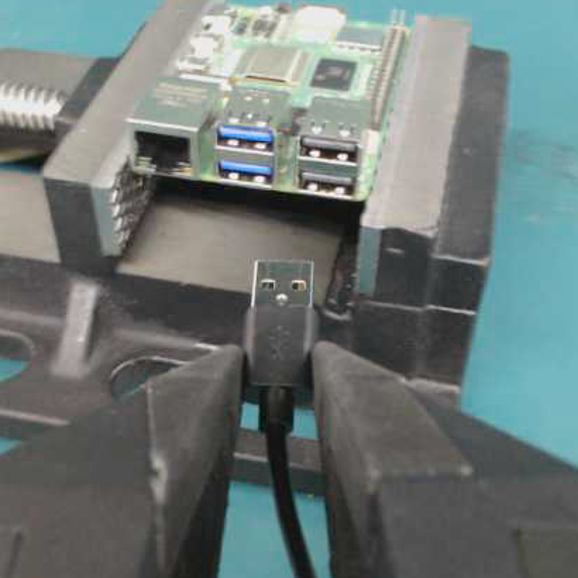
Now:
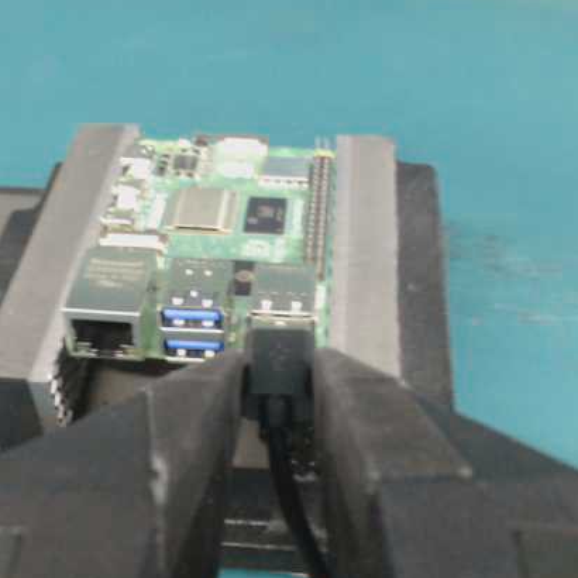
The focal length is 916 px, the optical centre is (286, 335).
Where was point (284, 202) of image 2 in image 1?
[353, 65]
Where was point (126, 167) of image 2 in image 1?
[207, 25]
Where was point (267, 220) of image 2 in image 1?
[334, 78]
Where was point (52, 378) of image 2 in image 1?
[113, 187]
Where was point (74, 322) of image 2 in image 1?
[137, 134]
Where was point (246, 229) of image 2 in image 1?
[312, 83]
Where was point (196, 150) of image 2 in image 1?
[277, 16]
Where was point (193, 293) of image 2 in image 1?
[249, 116]
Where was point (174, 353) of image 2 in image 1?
[227, 175]
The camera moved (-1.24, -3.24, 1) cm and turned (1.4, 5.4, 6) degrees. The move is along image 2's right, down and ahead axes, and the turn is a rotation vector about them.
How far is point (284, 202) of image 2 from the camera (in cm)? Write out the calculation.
Same point in image 1: (353, 65)
Lens distortion: small
Corrected for the turn = (353, 65) rotated by (-1.4, -5.4, -6) degrees = (239, 88)
Parallax in y = 88 - 202 = -114 px
Pixels from centre = 88 - 335 = -247 px
Depth = (focal length * move down - pixels from centre * move ahead) / parallax = (916 * (-3.24) - (-247) * 1) / (-114) = (-2967.84 - (-247)) / (-114) = -2720.84 / (-114) = 23.9 cm
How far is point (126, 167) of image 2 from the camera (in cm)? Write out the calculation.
Same point in image 1: (207, 25)
Lens distortion: small
Corrected for the turn = (207, 25) rotated by (-1.4, -5.4, -6) degrees = (89, 60)
Parallax in y = 60 - 167 = -107 px
Pixels from centre = 60 - 335 = -275 px
Depth = (focal length * move down - pixels from centre * move ahead) / parallax = (916 * (-3.24) - (-275) * 1) / (-107) = (-2967.84 - (-275)) / (-107) = -2692.84 / (-107) = 25.2 cm
